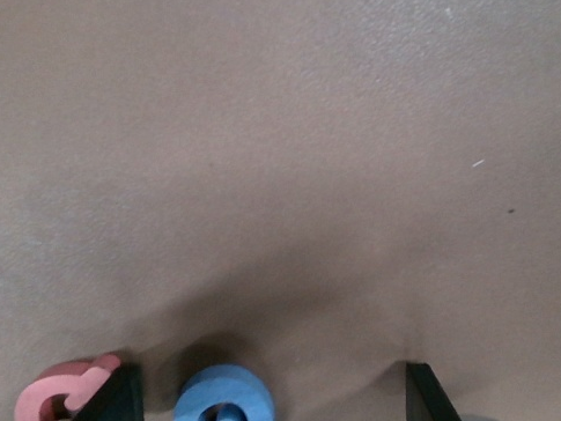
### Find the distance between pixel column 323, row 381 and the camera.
148 mm.

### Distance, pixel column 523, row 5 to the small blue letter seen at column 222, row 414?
155 mm.

